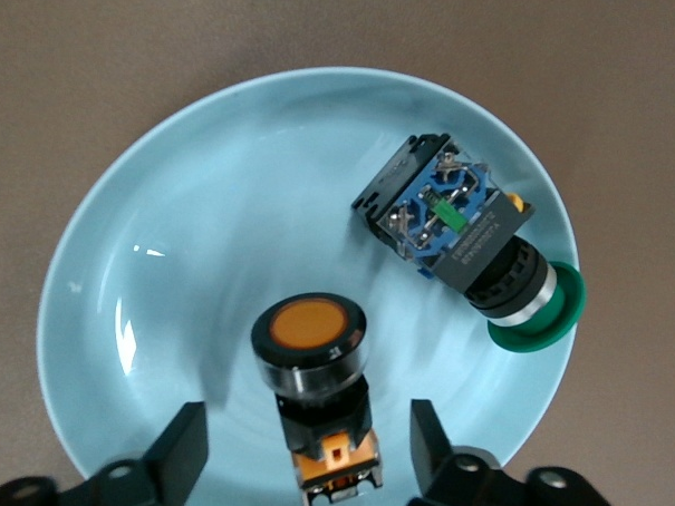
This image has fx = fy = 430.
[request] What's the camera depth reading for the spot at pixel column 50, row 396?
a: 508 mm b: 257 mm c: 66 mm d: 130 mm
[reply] d
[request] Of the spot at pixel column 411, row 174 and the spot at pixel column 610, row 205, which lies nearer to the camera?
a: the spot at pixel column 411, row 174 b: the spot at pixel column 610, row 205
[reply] a
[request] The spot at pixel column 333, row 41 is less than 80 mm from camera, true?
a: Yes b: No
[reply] b
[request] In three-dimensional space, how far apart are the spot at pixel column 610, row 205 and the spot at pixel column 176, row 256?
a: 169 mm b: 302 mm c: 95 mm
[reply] a
